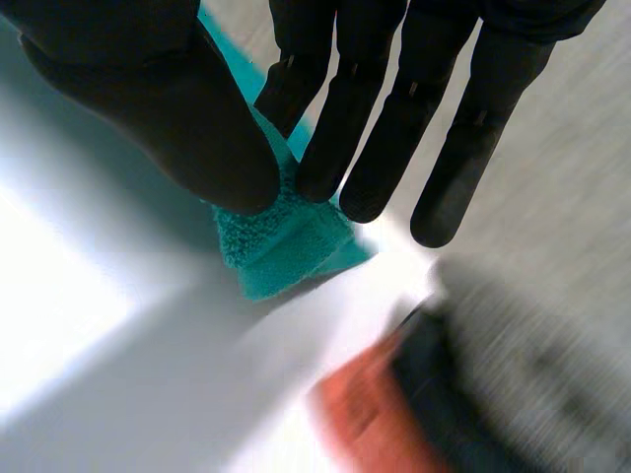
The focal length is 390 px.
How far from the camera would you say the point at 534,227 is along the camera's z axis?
0.561m

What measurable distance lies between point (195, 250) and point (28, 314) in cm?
10.7

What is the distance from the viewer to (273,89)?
13.2 cm

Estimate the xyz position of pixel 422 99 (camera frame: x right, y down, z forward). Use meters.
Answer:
(0.036, -0.044, 0.126)

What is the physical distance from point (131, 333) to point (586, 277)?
0.619m

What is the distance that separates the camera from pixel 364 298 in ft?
1.231

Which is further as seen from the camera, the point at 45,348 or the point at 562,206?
the point at 562,206

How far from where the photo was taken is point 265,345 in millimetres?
258

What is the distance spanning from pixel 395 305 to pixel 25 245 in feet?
1.046

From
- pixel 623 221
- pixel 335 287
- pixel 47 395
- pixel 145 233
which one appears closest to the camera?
pixel 47 395

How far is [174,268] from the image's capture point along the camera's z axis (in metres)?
0.250

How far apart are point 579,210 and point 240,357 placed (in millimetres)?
525

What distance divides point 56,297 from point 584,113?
0.595 m

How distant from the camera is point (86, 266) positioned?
21.3 centimetres

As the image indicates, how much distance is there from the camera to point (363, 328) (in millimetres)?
340

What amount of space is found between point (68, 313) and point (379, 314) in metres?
0.261

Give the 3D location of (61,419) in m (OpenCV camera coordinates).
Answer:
(-0.109, 0.081, 0.167)

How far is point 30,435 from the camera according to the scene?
157 millimetres

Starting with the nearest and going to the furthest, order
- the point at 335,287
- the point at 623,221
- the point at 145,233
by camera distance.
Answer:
the point at 145,233, the point at 335,287, the point at 623,221

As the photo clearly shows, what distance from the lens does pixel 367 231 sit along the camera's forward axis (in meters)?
0.491

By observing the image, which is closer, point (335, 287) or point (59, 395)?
point (59, 395)

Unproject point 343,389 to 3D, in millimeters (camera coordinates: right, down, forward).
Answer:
(21, 103, 255)
